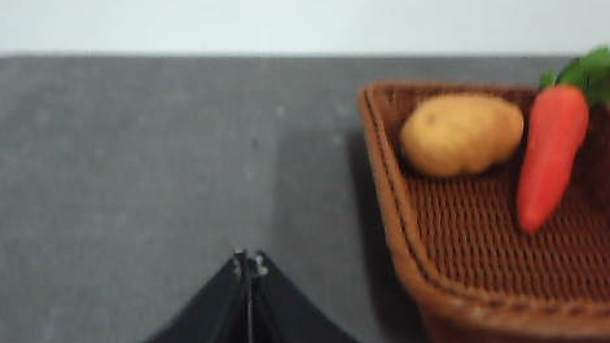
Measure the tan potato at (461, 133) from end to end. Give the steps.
Actual size ≈ 8.7 cm
Opposite edges: (400, 140), (522, 127)
Size in pixels = √((522 − 400)² + (140 − 127)²) = 123 px
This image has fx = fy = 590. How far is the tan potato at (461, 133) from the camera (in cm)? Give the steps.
Depth = focal length × actual size / size in pixels = 590 × 8.7 / 123 = 41.7 cm
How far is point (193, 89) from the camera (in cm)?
62.0
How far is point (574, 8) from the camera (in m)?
0.71
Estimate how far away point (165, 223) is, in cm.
39.2
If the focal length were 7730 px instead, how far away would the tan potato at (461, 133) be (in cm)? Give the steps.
Depth = focal length × actual size / size in pixels = 7730 × 8.7 / 123 = 546.8 cm
